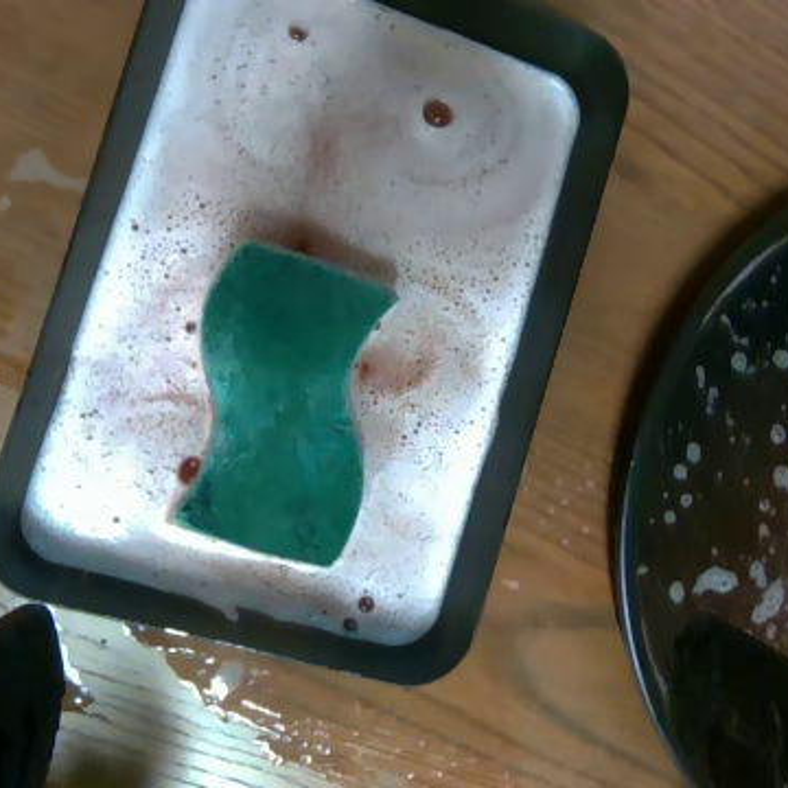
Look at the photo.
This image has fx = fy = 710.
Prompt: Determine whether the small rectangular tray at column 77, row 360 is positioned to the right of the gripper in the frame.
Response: No

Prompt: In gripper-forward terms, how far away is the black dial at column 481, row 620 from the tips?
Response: I can't answer that: there isn't a black dial in the photo.

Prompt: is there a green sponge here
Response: Yes

